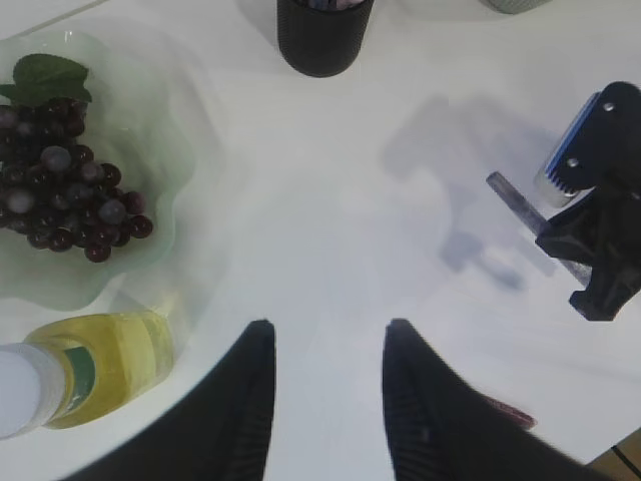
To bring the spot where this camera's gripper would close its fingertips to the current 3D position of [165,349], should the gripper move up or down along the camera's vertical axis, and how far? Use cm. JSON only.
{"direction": "down", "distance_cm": 6.7}

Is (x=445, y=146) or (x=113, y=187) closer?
(x=113, y=187)

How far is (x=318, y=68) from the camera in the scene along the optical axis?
454 millimetres

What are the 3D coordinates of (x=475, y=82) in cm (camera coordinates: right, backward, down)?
(14.9, -48.0, -13.7)

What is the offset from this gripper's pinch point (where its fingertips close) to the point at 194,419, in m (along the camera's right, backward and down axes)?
(-0.022, 0.044, -0.002)

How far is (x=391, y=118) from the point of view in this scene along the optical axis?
0.467m

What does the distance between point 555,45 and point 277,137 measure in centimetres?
29.1

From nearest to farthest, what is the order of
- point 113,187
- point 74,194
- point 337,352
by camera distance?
1. point 74,194
2. point 113,187
3. point 337,352

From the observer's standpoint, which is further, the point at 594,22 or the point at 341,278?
the point at 594,22

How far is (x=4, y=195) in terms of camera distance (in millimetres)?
351

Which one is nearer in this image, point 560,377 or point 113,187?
point 113,187

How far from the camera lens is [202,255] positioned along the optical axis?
1.419ft

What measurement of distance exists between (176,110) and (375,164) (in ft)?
0.620

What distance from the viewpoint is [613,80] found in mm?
490

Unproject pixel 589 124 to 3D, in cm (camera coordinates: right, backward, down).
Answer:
(15.7, -29.1, -5.8)

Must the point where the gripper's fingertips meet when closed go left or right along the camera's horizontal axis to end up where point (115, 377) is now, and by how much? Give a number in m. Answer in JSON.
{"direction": "left", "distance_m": 0.120}

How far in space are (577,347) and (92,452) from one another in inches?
16.53

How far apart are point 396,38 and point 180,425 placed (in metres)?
0.468

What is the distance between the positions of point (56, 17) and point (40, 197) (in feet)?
0.671

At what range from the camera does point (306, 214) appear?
445 mm

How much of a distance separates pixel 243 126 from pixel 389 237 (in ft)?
0.552

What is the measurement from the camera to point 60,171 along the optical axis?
0.353 meters

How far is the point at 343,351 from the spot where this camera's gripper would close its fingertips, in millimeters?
316

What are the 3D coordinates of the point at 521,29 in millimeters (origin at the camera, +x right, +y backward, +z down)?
(198, -493, -193)

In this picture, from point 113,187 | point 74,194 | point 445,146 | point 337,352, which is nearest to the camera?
point 74,194

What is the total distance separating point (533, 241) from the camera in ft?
1.494

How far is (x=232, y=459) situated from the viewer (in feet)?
0.235
